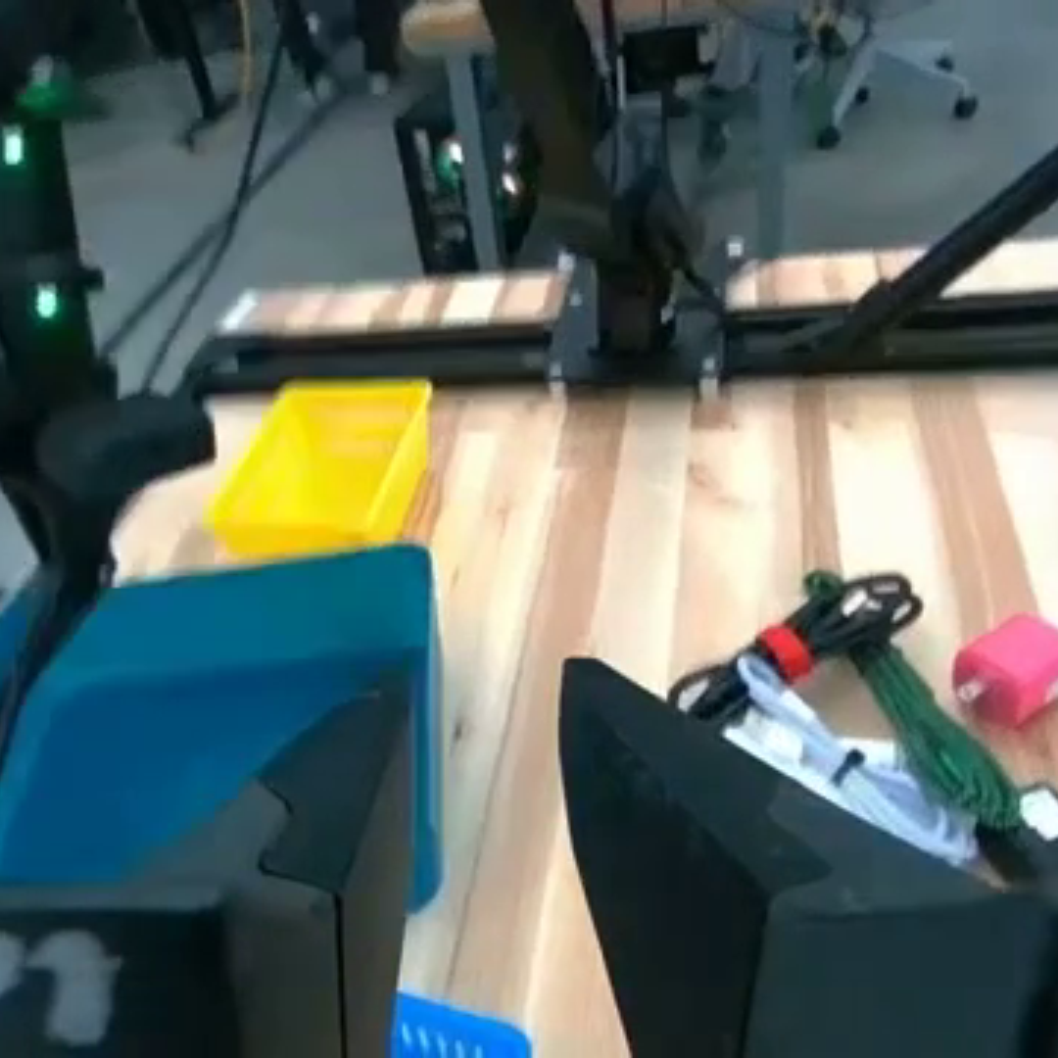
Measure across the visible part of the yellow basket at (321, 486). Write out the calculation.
Actual span ≈ 12.8 cm
Edges: (233, 470), (424, 470)
Apparent span = 424 - 233 = 191 px
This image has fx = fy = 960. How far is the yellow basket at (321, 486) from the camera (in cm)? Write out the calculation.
Distance from the camera = focal length × actual span / apparent span = 960 × 12.8 / 191 = 64.3 cm
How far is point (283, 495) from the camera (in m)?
0.67
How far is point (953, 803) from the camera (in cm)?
37.8
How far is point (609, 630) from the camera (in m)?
0.53
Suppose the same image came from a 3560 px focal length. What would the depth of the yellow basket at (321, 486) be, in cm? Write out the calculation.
Distance from the camera = focal length × actual span / apparent span = 3560 × 12.8 / 191 = 238.6 cm
